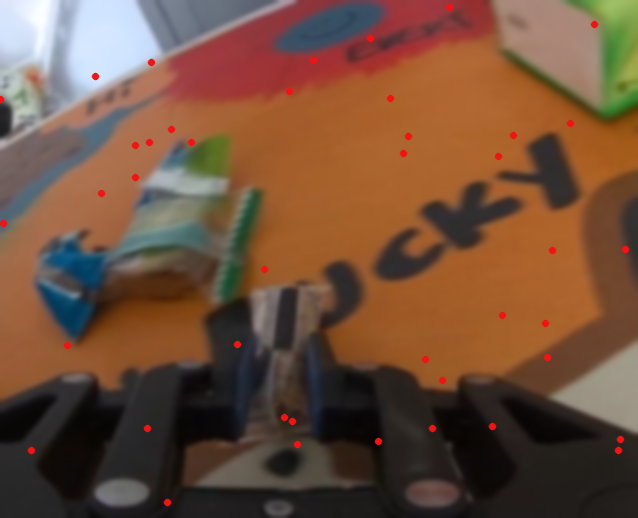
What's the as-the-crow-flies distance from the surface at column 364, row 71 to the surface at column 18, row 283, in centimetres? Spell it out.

twenty-five centimetres

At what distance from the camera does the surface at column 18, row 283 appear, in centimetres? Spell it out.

twenty-eight centimetres

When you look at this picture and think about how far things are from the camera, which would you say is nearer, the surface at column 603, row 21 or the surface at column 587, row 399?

the surface at column 587, row 399

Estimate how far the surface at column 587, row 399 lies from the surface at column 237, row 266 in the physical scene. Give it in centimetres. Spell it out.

fifteen centimetres

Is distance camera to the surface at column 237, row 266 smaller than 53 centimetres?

yes

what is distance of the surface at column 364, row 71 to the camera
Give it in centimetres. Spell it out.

thirty-two centimetres

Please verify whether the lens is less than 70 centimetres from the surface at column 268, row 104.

yes

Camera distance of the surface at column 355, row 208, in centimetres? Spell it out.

twenty-three centimetres

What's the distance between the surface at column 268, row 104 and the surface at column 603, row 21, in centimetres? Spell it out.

twenty-two centimetres

